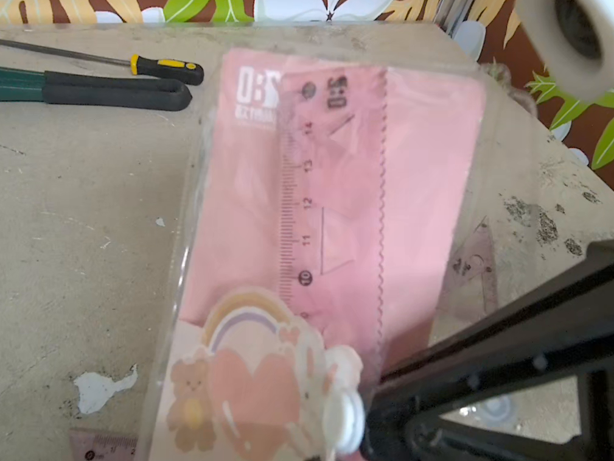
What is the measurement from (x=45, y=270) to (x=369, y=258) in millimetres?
222

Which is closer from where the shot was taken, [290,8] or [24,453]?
[24,453]

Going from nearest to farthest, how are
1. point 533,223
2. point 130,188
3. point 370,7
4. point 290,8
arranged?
point 130,188 → point 533,223 → point 290,8 → point 370,7

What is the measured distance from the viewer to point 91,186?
0.29 metres

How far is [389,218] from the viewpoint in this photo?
106 millimetres

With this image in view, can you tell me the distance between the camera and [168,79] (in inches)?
14.21

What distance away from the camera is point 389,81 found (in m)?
0.11

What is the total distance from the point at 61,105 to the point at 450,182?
33.5cm

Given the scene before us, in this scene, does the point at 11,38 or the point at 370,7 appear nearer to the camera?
the point at 11,38

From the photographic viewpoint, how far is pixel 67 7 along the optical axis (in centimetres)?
43.0

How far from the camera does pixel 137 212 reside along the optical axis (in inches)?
11.42

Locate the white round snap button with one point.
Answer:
(344, 421)

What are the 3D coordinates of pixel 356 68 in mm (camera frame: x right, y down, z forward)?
(13, -40, 110)

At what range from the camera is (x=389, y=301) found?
0.352 ft

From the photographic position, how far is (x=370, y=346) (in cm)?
10.8

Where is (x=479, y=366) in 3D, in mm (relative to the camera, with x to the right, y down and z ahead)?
(39, 29, 89)

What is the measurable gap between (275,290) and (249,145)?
4.0 cm
